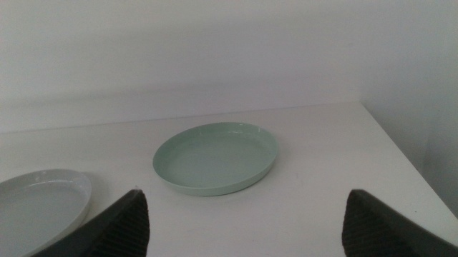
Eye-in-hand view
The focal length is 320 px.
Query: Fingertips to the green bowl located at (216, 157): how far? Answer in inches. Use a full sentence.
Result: Distance from the claw tips to the green bowl located at (216, 157) is estimated at 14.6 inches.
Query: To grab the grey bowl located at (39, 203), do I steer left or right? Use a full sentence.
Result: From the hand's current position, the grey bowl located at (39, 203) is to the left.
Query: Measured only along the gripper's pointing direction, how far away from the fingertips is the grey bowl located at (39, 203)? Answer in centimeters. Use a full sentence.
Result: In the gripper's forward direction, the gap from the tips to the grey bowl located at (39, 203) measures 27.0 centimeters.
